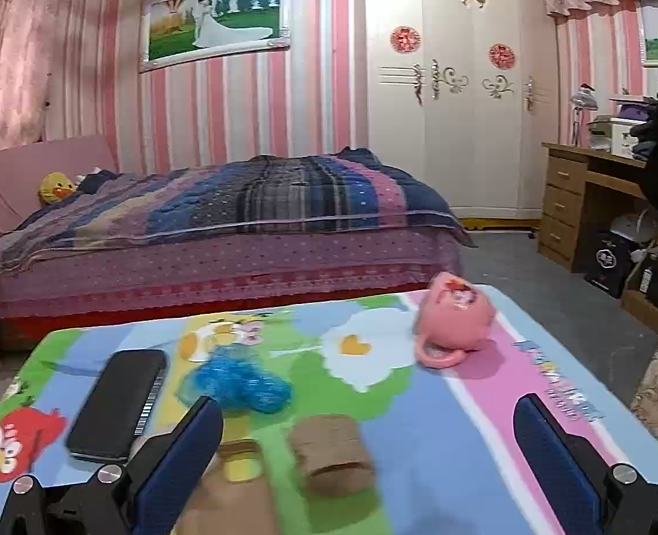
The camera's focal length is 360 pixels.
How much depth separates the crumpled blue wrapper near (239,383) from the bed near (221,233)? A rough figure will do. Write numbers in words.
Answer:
Seventy-seven centimetres
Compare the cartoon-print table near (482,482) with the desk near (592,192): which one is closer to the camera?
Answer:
The cartoon-print table
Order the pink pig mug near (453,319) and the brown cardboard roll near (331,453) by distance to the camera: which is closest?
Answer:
The brown cardboard roll
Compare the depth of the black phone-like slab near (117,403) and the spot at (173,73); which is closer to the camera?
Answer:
The black phone-like slab near (117,403)
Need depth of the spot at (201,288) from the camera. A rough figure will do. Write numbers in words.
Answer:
One hundred eleven centimetres
